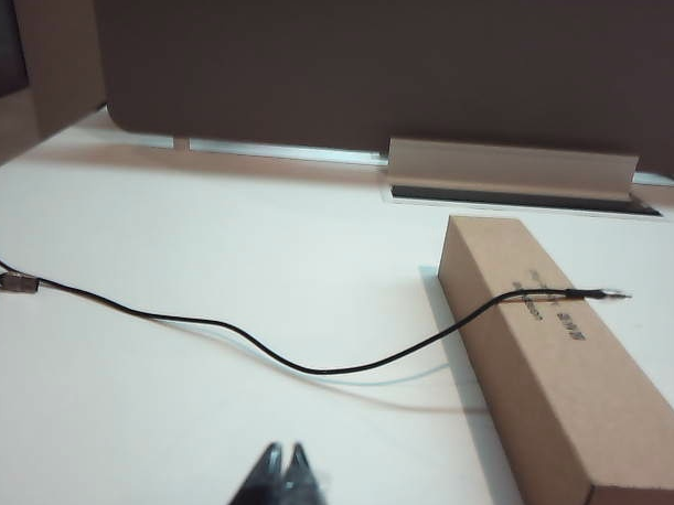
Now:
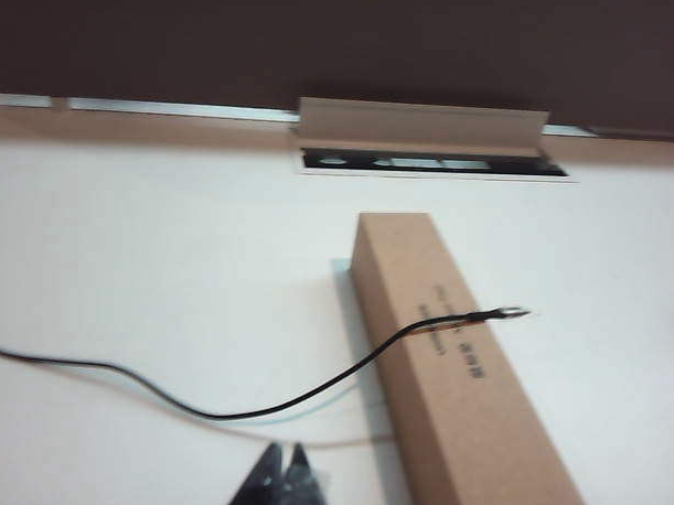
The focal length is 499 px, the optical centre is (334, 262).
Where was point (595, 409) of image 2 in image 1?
out of view
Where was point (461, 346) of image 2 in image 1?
[559, 315]
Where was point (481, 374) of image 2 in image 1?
[582, 337]
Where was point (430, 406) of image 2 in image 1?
[529, 355]
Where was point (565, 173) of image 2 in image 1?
[658, 214]
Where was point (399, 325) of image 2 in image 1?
[494, 295]
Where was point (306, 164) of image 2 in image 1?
[395, 196]
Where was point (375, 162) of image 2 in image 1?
[463, 197]
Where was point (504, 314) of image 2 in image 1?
[603, 294]
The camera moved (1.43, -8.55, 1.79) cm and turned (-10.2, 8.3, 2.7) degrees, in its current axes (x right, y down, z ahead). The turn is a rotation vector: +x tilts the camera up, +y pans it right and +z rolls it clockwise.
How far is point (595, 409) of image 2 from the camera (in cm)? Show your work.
Match in image 1: out of view, so can't triangulate
Estimated depth ~ 38.2 cm
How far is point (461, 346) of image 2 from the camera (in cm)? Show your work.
Match in image 1: (559, 315)
Lens distortion: small
Without the rotation = (559, 315) rotated by (10.2, -8.3, -2.7) degrees = (477, 217)
Shift in y = 217 - 346 = -129 px
Pixels from centre = 217 - 262 = -45 px
Depth = (focal length * move down - pixels from centre * move ahead) / shift = (499 * (-8.55) - (-45) * 1.79) / (-129) = (-4266.45 - (-80.55)) / (-129) = -4185.9 / (-129) = 32.4 cm
